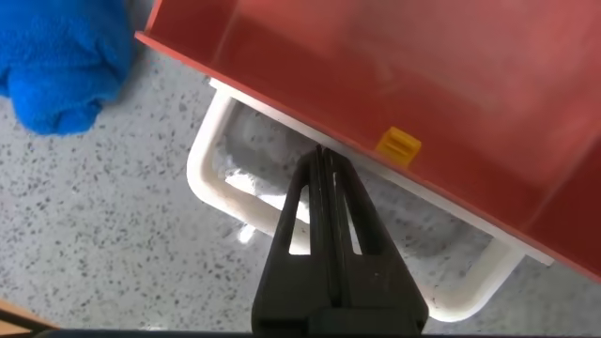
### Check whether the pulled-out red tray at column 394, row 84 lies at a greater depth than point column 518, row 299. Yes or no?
no

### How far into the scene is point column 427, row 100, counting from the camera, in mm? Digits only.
154

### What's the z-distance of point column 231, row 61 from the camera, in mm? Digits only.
154

